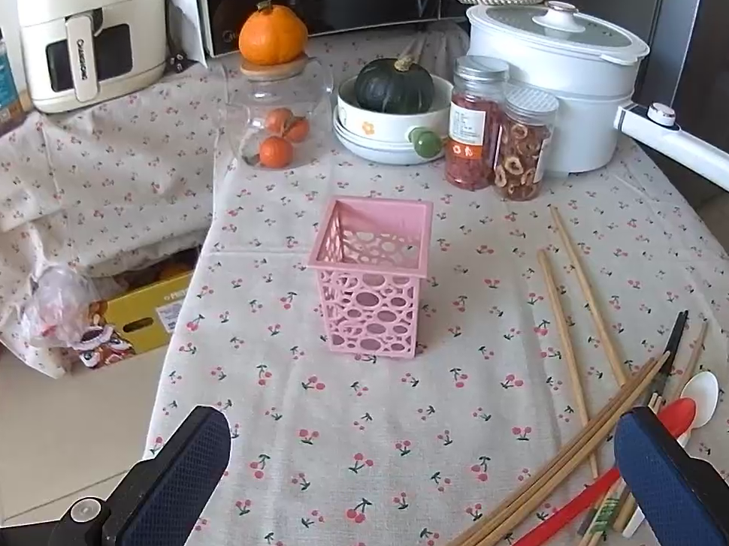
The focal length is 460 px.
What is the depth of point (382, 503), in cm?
27.3
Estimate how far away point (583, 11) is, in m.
0.71
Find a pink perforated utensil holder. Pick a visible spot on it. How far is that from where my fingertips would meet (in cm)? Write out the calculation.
Where the fingertips would meet: at (424, 398), depth ≈ 13.1 cm
Pink perforated utensil holder: at (370, 251), depth ≈ 36.9 cm
Forward = object depth − fingertip depth = 36.9 − 13.1 = 23.8 cm
Right of the fingertips ≈ -4.4 cm
Down from the fingertips ≈ -5.7 cm
Distance = √(forward² + right² + down²) = √(23.8² + (-4.4)² + (-5.7)²) = 24.9 cm
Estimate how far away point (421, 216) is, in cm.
34.0
